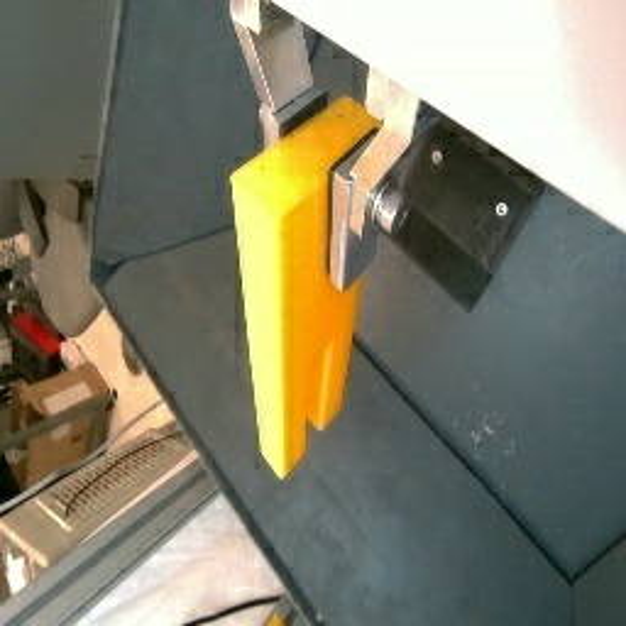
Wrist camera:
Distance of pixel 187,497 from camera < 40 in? yes
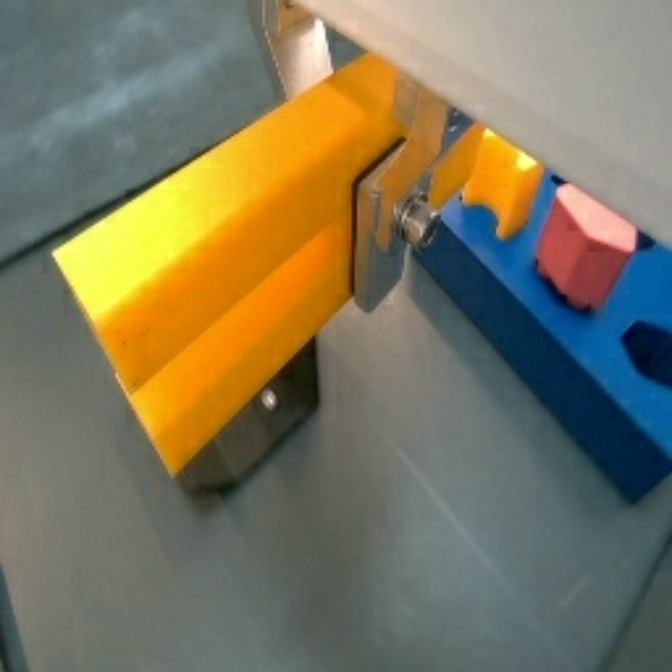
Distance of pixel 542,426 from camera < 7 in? no
